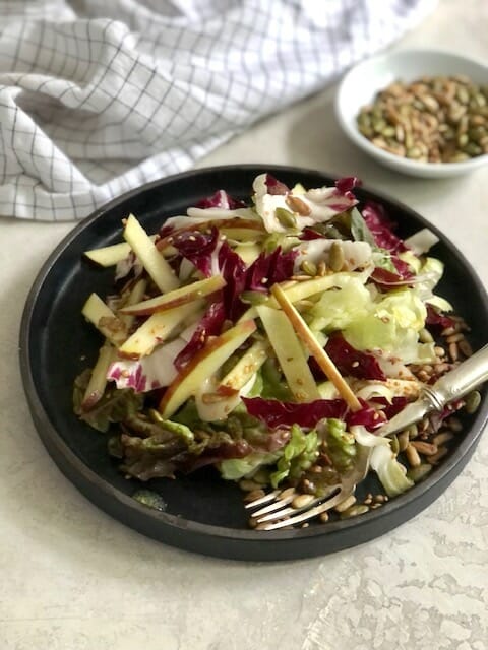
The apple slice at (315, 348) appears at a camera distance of 64cm.
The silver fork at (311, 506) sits 62cm from the camera.
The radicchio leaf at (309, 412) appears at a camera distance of 63cm.
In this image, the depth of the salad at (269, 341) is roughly 65cm.
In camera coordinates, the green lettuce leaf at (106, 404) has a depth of 65cm.
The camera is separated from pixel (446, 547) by 63cm.
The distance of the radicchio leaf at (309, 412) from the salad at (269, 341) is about 4cm.
